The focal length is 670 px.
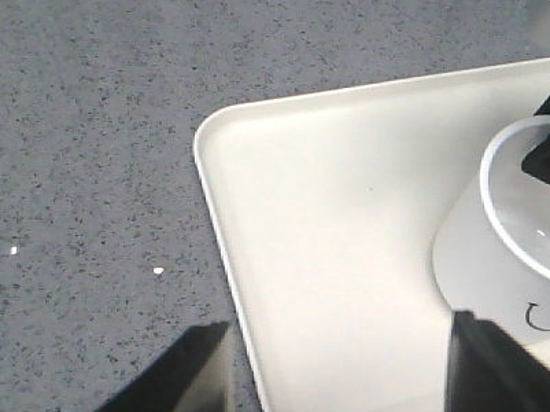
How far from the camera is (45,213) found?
1.248 feet

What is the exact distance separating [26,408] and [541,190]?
274 millimetres

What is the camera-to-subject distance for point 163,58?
45.4cm

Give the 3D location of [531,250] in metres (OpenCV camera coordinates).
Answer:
(0.144, 0.025, 0.366)

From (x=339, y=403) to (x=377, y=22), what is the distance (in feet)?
0.946

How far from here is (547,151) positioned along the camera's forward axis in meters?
0.306

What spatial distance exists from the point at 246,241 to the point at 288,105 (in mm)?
99

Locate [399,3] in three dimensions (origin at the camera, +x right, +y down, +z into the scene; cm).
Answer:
(9.5, -15.4, 50.7)

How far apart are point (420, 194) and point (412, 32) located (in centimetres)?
14.9

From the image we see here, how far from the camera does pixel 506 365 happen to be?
94 millimetres

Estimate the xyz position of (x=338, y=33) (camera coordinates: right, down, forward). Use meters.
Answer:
(0.045, -0.124, 0.482)

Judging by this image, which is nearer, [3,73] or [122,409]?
[122,409]

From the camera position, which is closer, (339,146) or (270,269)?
(270,269)

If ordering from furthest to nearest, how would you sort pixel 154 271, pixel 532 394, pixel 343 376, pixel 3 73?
pixel 3 73 > pixel 154 271 > pixel 343 376 > pixel 532 394

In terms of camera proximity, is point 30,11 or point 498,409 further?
point 30,11

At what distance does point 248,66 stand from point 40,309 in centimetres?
20.5

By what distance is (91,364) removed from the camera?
1.097 ft

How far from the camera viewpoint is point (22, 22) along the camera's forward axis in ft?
1.514

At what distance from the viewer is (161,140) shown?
0.415 metres

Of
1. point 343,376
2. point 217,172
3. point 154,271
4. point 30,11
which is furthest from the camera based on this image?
point 30,11

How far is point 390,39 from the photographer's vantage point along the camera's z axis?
483 millimetres

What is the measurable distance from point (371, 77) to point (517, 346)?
376 millimetres

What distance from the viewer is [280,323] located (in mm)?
349
